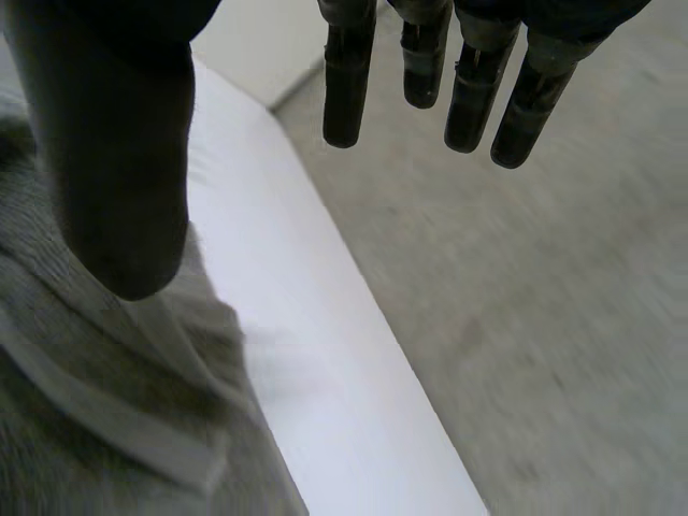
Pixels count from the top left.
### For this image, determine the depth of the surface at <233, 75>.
0.777m

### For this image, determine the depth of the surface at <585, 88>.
0.592m

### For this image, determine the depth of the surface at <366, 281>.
0.708m

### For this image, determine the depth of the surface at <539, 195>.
0.597m

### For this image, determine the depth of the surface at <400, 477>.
0.427m

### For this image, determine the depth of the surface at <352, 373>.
0.475m

